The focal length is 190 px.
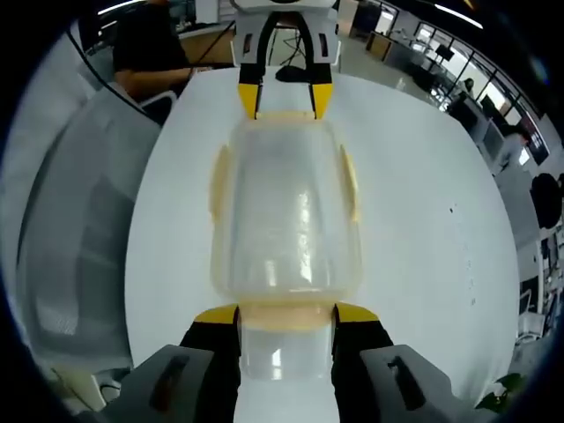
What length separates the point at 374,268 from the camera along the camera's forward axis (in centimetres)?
22.3

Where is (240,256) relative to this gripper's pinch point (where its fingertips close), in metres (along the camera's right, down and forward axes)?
(-0.057, -0.015, 0.054)

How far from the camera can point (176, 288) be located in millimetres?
190

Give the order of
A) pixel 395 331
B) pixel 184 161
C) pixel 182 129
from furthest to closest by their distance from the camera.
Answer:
pixel 182 129
pixel 184 161
pixel 395 331

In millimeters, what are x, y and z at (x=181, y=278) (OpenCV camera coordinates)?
(-127, 76, 196)

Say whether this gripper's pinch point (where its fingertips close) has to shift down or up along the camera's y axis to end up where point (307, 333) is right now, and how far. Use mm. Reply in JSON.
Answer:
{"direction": "down", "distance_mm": 81}

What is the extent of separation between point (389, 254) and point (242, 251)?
198mm

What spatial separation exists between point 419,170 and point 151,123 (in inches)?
22.40

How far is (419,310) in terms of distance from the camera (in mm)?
201

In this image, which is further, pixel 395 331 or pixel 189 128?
pixel 189 128

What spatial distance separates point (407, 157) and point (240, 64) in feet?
1.174

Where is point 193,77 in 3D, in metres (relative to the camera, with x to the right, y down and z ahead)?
(-0.269, -0.407, 0.384)

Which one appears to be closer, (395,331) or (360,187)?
(395,331)

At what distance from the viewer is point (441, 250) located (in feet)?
0.800

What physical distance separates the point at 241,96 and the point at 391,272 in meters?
0.288

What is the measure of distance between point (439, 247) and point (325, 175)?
0.823 ft

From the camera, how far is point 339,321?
0.275ft

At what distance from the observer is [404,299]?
0.683ft

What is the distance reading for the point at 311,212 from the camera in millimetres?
199

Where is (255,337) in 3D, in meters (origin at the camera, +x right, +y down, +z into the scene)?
(-0.034, 0.138, 0.180)

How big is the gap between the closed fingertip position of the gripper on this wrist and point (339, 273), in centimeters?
7.4

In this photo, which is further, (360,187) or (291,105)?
(291,105)

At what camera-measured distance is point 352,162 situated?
28.8cm

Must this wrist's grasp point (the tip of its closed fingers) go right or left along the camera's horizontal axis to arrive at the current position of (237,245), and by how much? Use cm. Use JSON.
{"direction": "left", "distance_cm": 6.0}

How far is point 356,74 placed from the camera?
6.558 feet

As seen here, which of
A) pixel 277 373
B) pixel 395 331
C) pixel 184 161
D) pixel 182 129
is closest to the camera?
pixel 277 373

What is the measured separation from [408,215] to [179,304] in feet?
1.184
